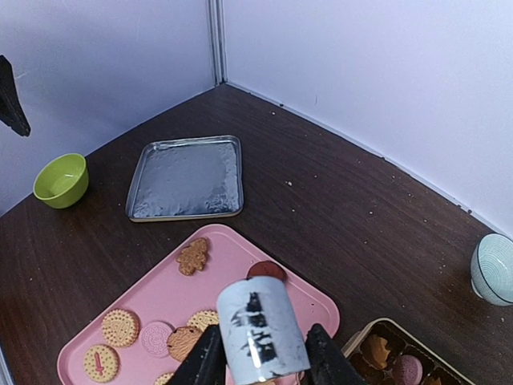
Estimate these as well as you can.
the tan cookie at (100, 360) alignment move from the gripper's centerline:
188 millimeters to the left and 189 millimeters down
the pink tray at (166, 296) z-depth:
305 millimeters
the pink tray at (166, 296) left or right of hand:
Left
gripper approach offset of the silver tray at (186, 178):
350 millimeters
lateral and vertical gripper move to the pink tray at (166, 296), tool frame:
118 millimeters to the left and 154 millimeters down
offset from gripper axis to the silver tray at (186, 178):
126 millimeters to the left and 71 millimeters down
